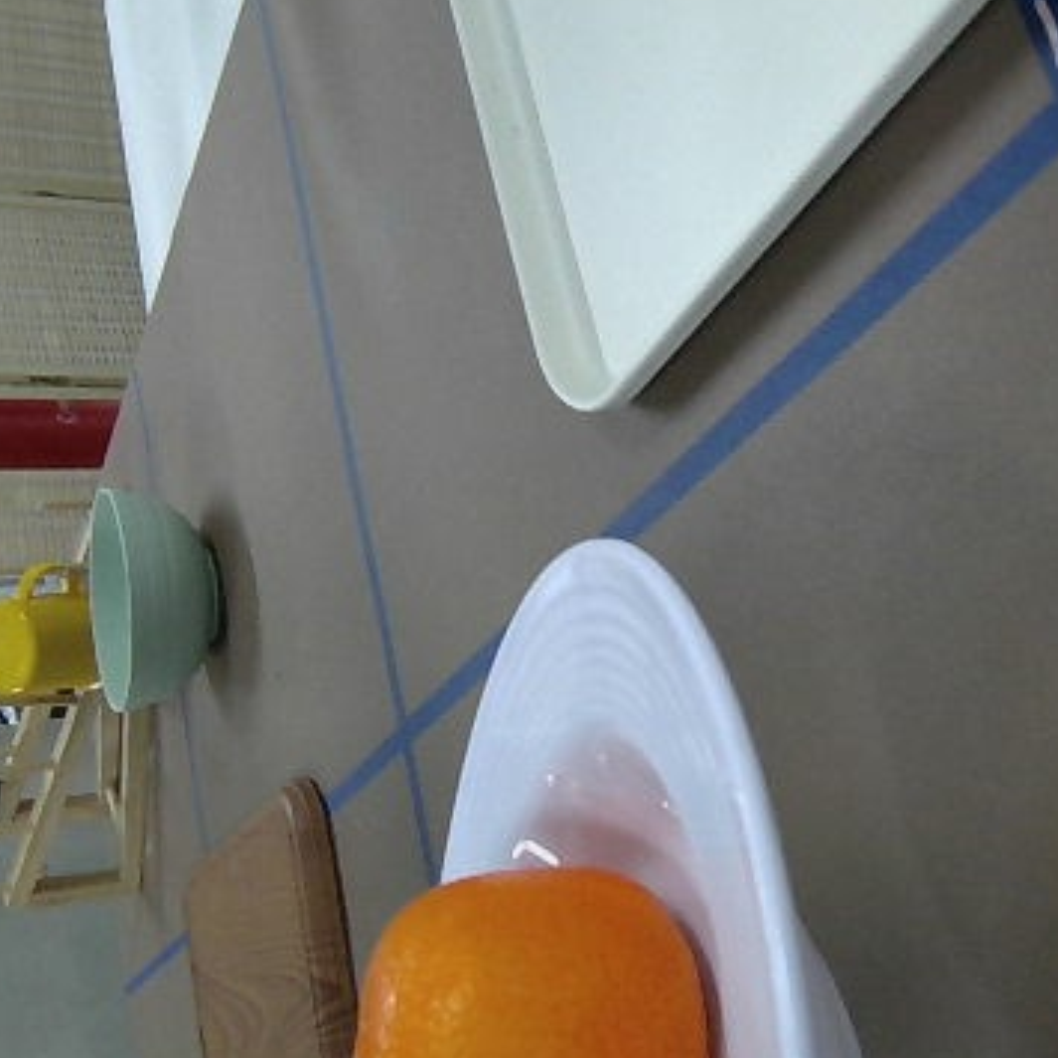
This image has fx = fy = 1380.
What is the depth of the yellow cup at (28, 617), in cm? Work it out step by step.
Real span ≈ 8.3 cm
Endpoints: (23, 573), (38, 691)
Span in the image = √((38 − 23)² + (691 − 573)²) = 119 px
Distance = focal length × real span ÷ span in the image = 1380 × 8.3 ÷ 119 = 96.3 cm
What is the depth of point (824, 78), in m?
0.31
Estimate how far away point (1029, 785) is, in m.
0.27
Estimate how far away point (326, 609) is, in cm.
65.5
